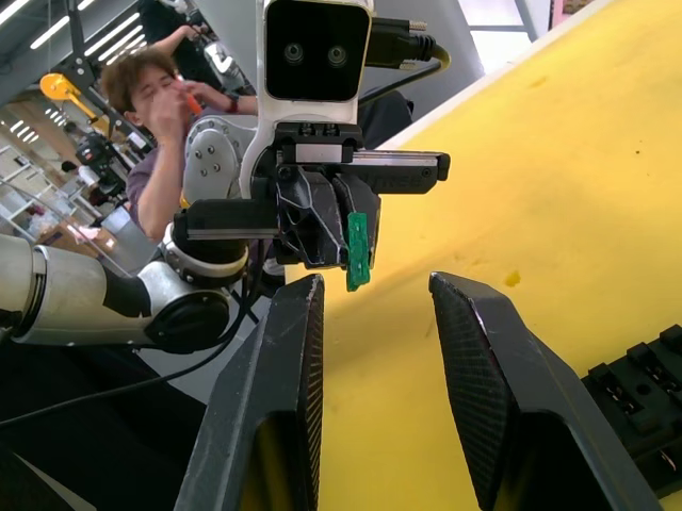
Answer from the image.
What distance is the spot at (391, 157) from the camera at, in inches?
That's 7.2in.

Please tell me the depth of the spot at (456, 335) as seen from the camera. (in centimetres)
It's roughly 8.1cm from the lens.

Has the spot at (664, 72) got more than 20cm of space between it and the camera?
yes

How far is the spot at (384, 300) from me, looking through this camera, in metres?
Roughly 0.340m.

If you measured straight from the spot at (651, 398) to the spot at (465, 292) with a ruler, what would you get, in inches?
Straight line: 5.5in.

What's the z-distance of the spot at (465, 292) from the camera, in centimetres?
Looks like 8.1cm.

